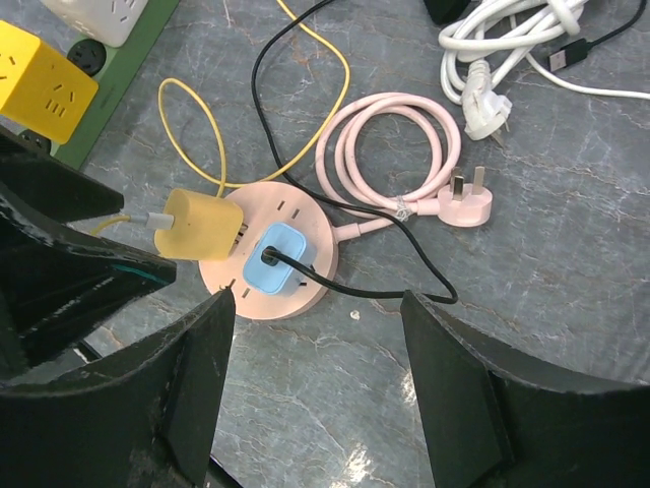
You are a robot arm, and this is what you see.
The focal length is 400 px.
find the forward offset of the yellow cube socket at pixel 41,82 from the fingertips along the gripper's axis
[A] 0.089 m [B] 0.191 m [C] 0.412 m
[B]

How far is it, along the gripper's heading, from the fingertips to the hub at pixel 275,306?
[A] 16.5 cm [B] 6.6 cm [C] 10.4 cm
[B]

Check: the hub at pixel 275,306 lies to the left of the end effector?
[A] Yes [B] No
[A]

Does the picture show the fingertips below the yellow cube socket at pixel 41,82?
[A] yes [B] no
[A]

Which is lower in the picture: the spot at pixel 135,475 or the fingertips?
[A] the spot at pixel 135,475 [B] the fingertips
[A]

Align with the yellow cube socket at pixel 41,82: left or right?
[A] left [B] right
[A]

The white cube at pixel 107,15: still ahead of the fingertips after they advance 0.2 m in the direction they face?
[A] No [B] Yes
[B]

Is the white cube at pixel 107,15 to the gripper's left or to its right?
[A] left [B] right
[A]

